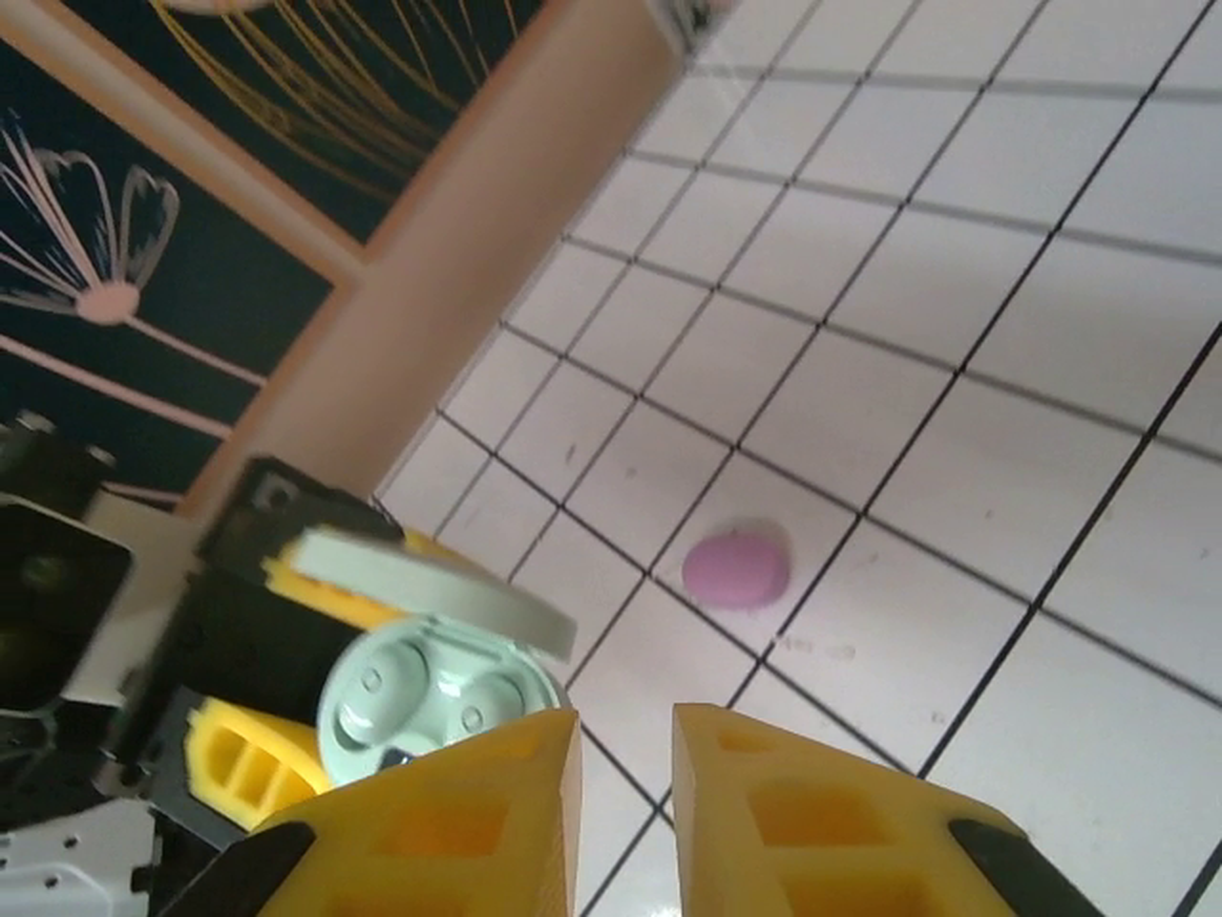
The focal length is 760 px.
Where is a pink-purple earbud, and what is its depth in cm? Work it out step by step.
Position in the image: (736, 568)
Opposite edges: (682, 565), (791, 565)
Span in the image = 791 - 682 = 109 px
True span ~ 6.5 cm
Depth = focal length * true span / span in the image = 760 * 6.5 / 109 = 45.3 cm
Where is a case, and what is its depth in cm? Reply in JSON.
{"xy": [421, 700], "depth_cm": 15.5}
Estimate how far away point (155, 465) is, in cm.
64.1
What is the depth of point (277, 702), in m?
0.209
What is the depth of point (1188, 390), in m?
0.359
